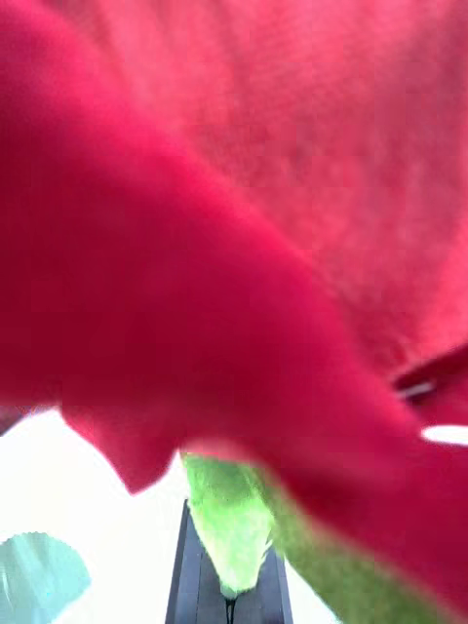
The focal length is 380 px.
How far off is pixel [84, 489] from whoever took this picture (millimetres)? approximately 415 mm
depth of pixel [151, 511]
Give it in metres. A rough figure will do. approximately 0.41 m
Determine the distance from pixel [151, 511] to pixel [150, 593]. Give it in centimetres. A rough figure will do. approximately 7 cm
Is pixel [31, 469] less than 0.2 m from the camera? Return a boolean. false
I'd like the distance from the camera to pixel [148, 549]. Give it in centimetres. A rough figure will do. approximately 38 cm
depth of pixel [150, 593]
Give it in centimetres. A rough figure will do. approximately 36 cm
